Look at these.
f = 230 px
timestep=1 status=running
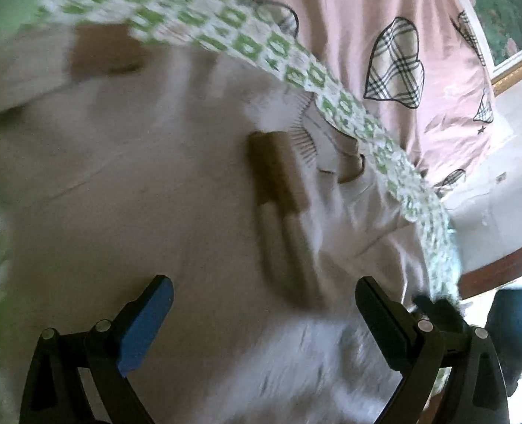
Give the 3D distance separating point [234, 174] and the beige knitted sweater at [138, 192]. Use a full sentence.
Point [234, 174] and the beige knitted sweater at [138, 192] are 0.077 meters apart.
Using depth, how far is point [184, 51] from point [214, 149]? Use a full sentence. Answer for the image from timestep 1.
The actual distance between point [184, 51] and point [214, 149] is close to 0.114 meters.
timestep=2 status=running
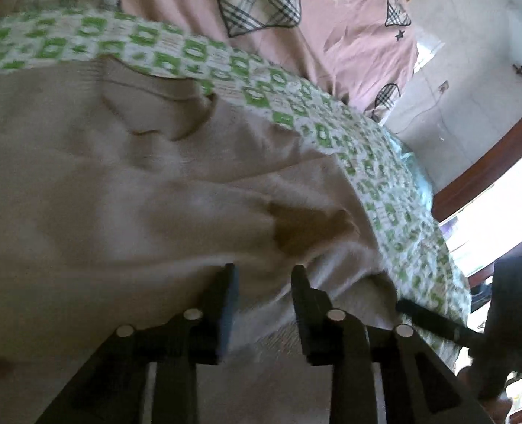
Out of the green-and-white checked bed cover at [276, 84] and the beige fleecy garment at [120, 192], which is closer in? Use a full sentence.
Looking at the green-and-white checked bed cover at [276, 84] and the beige fleecy garment at [120, 192], what sits nearer the lens is the beige fleecy garment.
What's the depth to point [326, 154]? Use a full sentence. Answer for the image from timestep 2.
From the lens, point [326, 154] is about 0.305 meters away.
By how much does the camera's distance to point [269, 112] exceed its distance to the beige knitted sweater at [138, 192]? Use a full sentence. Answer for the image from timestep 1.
Seen from the camera, point [269, 112] lies further off than the beige knitted sweater at [138, 192] by about 0.101 meters.
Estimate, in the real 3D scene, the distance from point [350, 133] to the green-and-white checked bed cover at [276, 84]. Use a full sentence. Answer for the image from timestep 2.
Point [350, 133] and the green-and-white checked bed cover at [276, 84] are 0.187 meters apart.
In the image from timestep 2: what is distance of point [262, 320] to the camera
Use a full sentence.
The distance between the lens and point [262, 320] is 0.144 meters.
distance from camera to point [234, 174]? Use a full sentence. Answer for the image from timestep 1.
Along the camera's viewing axis, point [234, 174] is 0.177 meters out.
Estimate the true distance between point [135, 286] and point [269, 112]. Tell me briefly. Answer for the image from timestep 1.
Straight-line distance, point [135, 286] to point [269, 112]: 0.202 meters.
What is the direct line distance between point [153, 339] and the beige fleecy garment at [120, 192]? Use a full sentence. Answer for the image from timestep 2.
distance from point [153, 339] to the beige fleecy garment at [120, 192] is roughly 0.103 meters
